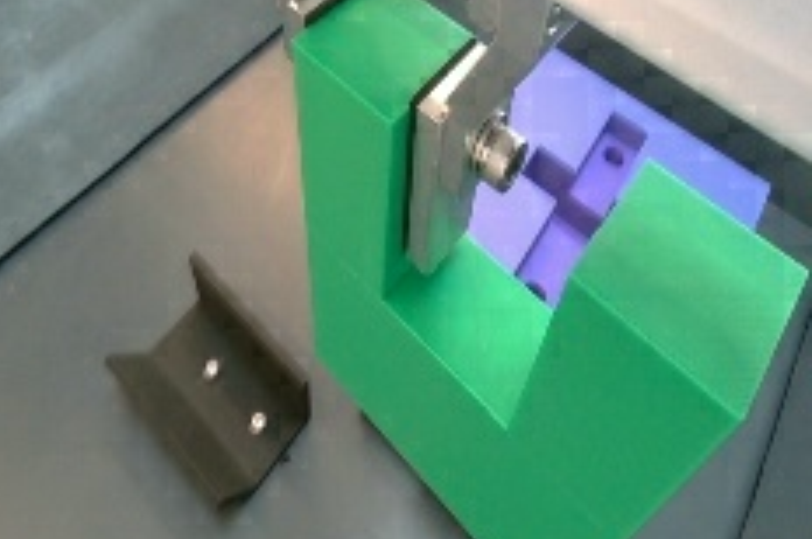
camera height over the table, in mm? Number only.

378

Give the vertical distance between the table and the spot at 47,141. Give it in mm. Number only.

34

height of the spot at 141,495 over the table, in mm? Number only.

0

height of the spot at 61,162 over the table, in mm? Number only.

23

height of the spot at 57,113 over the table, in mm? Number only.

42

